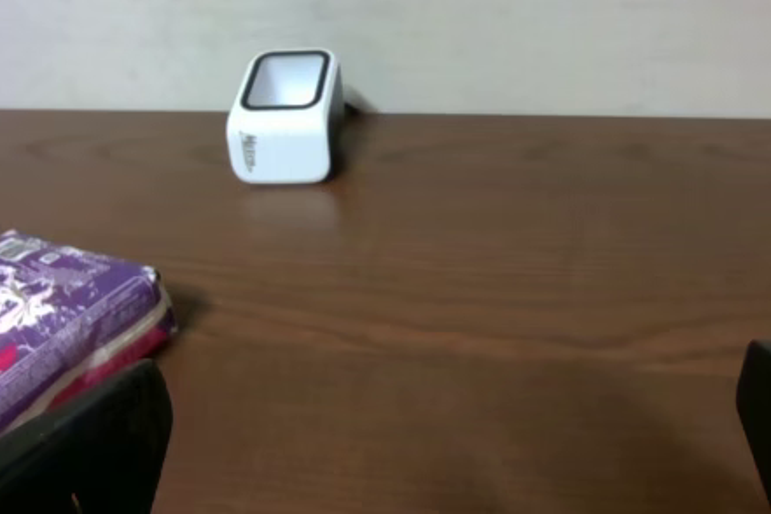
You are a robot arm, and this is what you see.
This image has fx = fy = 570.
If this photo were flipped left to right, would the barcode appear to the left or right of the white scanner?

right

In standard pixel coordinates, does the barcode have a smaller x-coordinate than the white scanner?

yes

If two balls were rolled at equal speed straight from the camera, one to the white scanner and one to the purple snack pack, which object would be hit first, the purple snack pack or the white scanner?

the purple snack pack

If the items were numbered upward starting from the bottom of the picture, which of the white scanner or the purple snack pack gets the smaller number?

the purple snack pack

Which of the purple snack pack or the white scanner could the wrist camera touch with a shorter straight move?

the purple snack pack

